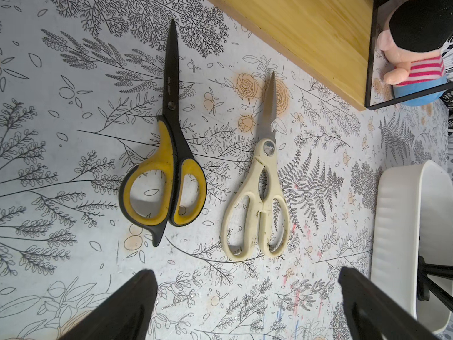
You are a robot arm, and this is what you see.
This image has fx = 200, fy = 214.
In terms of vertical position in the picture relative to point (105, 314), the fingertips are further up.
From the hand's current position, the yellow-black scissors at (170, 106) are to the left.
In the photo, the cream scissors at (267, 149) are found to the right of the gripper.
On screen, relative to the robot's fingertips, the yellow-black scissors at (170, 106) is higher.
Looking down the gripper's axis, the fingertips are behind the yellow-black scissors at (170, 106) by 0.107 m.
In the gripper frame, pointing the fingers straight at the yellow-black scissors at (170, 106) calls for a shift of 0.061 m left and 0.053 m up.
